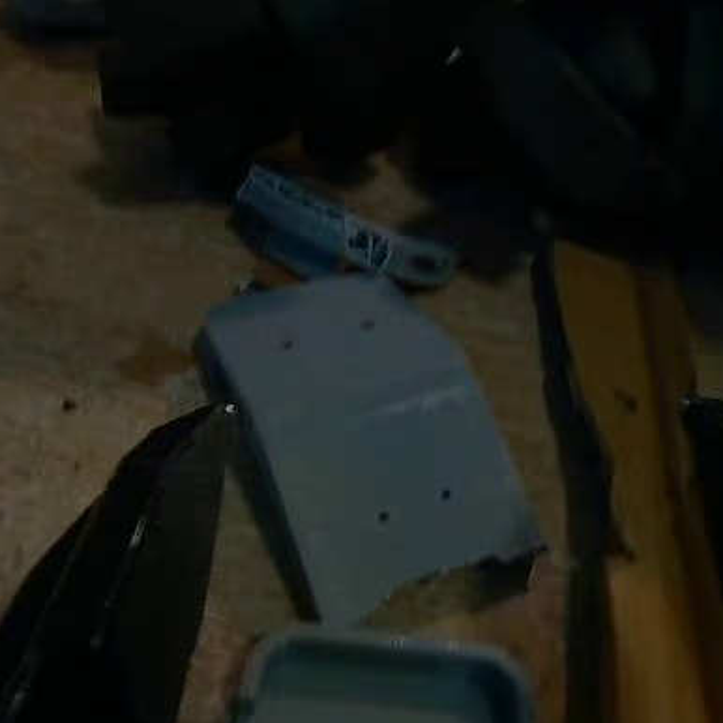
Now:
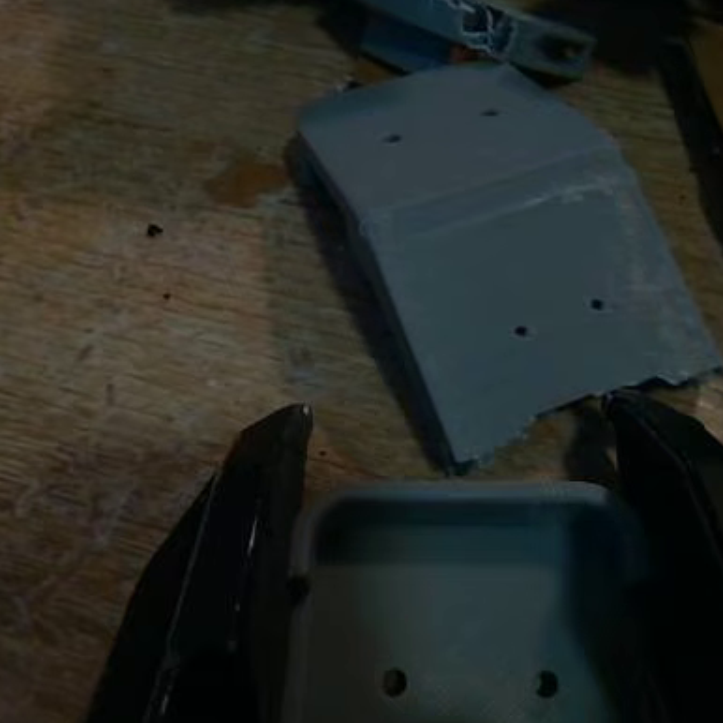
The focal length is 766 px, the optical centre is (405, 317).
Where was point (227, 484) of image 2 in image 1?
on the gripper
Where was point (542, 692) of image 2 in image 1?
out of view
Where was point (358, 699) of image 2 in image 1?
out of view
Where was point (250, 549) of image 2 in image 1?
on the gripper
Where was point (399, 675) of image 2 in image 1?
out of view
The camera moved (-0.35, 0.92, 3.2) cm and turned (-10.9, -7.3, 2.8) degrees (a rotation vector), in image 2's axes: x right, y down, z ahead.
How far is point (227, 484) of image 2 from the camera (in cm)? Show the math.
In image 1: it moves with the camera, so can't triangulate
Estimated depth ≈ 8.5 cm
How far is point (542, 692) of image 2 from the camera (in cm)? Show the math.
In image 1: out of view, so can't triangulate
Estimated depth ≈ 9.2 cm
